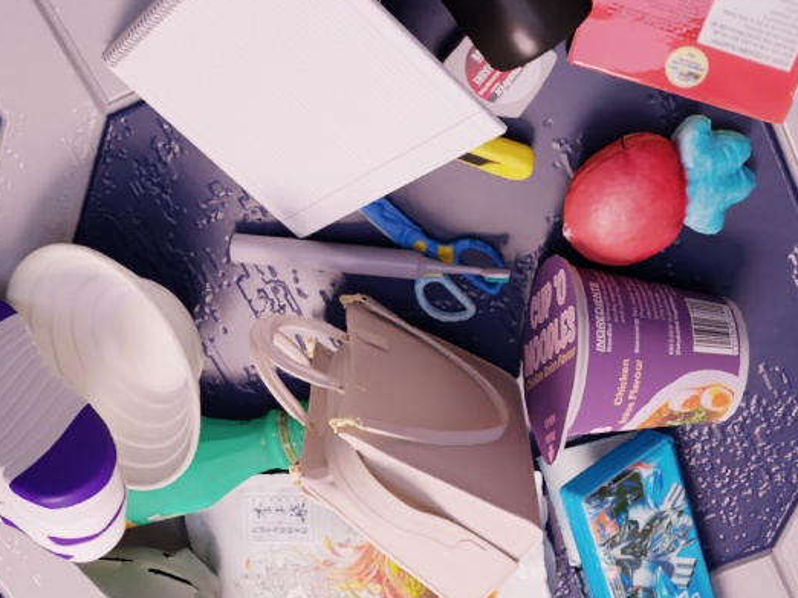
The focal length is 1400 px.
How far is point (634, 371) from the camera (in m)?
0.860
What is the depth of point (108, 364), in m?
0.911
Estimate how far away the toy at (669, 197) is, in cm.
90.2
